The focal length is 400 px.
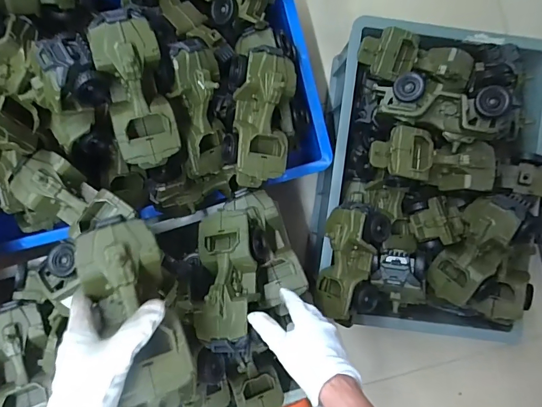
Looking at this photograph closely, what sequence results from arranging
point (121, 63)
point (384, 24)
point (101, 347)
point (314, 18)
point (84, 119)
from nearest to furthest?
point (101, 347)
point (121, 63)
point (84, 119)
point (384, 24)
point (314, 18)

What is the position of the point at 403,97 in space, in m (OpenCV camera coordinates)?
(0.194, -0.158, 0.615)

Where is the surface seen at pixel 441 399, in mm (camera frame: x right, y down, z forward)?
(361, 417, 891)

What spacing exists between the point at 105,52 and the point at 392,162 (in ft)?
1.375

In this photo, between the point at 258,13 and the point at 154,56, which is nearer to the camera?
the point at 154,56

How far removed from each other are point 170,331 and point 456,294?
19.18 inches

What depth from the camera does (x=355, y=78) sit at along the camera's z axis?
69.2 centimetres

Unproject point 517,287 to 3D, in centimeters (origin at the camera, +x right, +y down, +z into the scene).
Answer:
(39.1, 13.4, 67.7)

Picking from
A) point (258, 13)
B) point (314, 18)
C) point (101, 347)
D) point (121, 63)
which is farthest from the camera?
point (314, 18)

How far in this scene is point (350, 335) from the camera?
2.758 ft

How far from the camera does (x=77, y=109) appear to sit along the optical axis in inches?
19.37

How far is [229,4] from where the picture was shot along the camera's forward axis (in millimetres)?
591

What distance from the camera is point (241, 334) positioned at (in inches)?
19.36

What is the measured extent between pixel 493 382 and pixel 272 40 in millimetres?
840

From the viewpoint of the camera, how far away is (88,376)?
1.039 feet

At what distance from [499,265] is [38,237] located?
777 mm

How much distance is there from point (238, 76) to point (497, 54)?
0.430 m

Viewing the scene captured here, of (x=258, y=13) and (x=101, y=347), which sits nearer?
(x=101, y=347)

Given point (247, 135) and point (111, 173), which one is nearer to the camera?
point (247, 135)

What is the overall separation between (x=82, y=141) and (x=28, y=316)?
26.6 centimetres

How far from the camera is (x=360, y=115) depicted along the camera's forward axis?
733 mm

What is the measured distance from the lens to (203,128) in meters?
0.577

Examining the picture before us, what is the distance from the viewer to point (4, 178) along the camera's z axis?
21.32 inches
